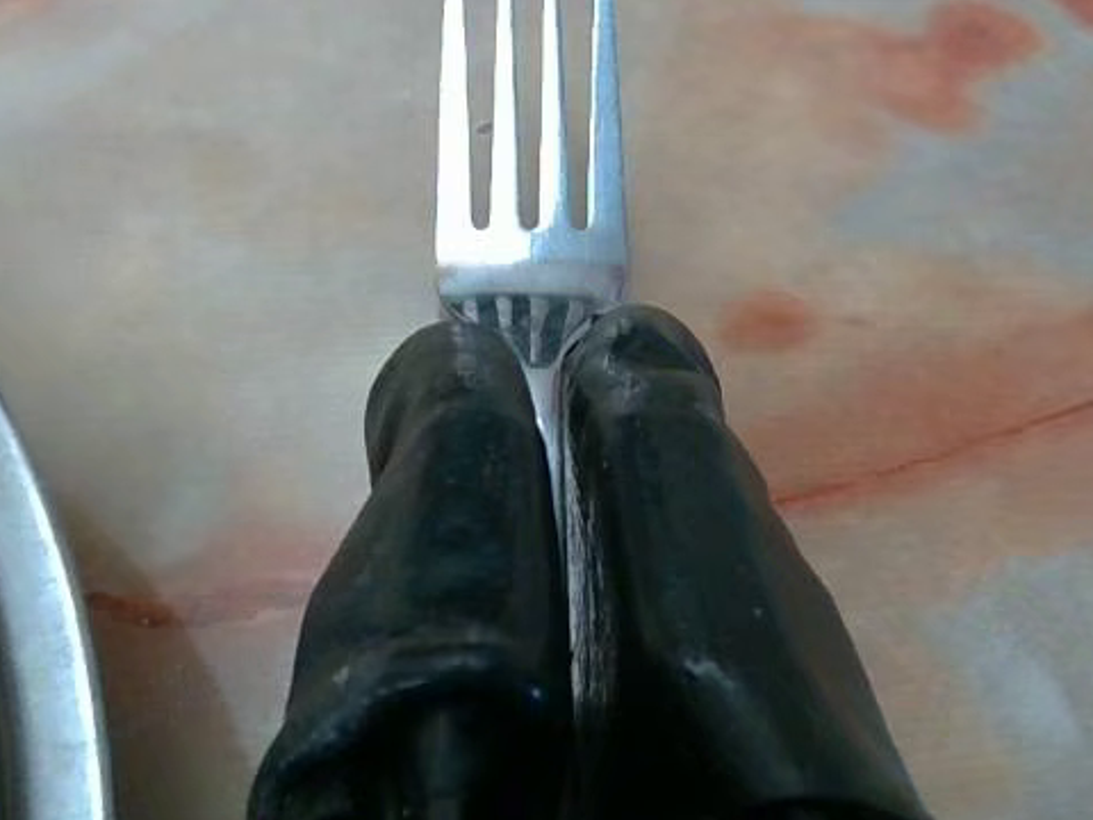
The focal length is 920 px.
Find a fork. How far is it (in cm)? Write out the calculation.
Location: (540, 283)
Opposite edges: (436, 227), (625, 227)
Size in the image = 625 − 436 = 189 px
True size ≈ 2.6 cm
Depth = focal length × true size / size in the image = 920 × 2.6 / 189 = 12.7 cm
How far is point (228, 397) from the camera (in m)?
0.115
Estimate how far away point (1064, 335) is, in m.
0.128
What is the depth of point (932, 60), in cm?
16.0
